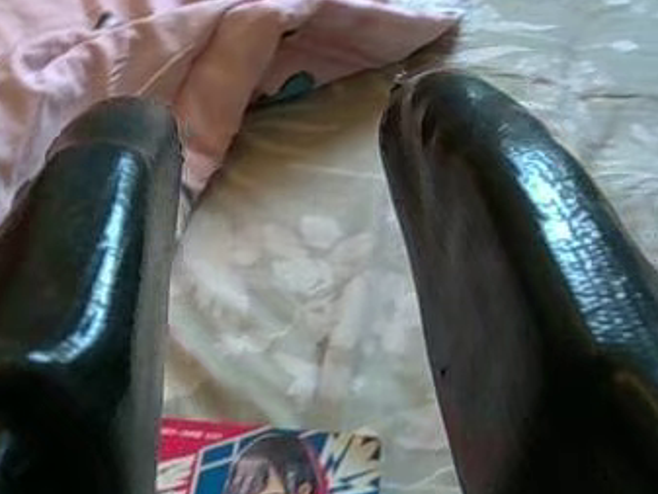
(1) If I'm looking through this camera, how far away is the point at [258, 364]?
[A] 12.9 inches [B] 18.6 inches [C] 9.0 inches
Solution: [B] 18.6 inches
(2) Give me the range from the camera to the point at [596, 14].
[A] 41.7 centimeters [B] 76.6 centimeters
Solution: [B] 76.6 centimeters
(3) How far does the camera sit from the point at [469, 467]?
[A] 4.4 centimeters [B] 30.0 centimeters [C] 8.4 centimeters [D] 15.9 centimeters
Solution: [C] 8.4 centimeters
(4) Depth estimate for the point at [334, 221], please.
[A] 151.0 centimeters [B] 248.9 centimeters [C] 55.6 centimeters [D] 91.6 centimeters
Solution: [C] 55.6 centimeters
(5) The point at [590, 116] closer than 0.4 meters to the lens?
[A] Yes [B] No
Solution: [B] No
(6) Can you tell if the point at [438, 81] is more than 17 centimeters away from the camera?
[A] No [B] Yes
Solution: [A] No
